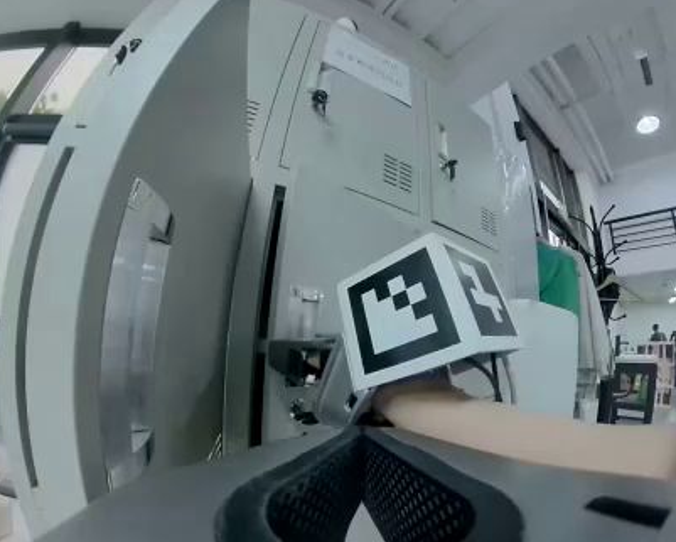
### Is the surface at (x=189, y=238) further away from the camera than the surface at (x=558, y=363)?
A. No B. Yes
A

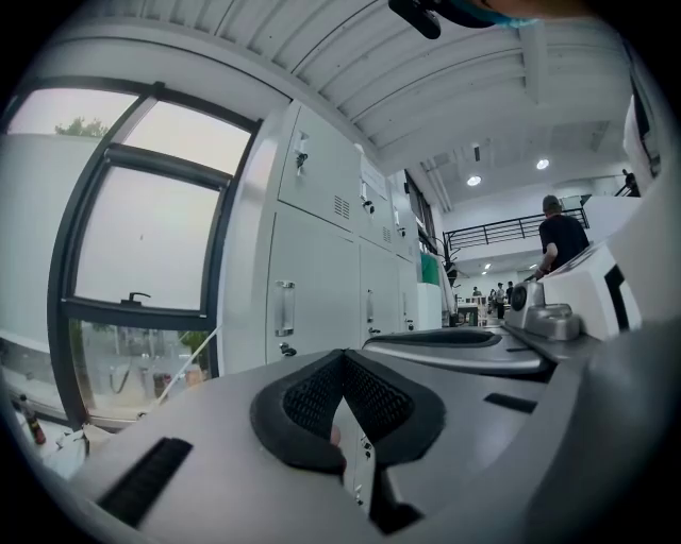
### Is the surface at (x=313, y=235) further away from the camera than the surface at (x=238, y=228)?
A. Yes B. No
B

